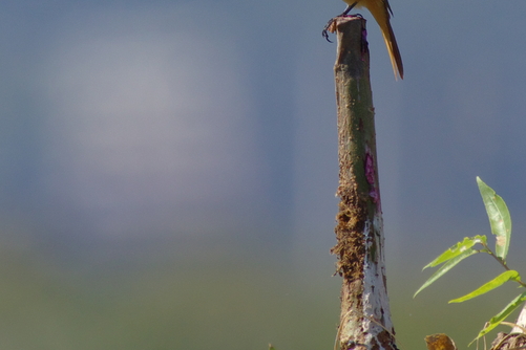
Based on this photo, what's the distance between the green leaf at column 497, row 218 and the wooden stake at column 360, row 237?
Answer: Around 14.3 cm.
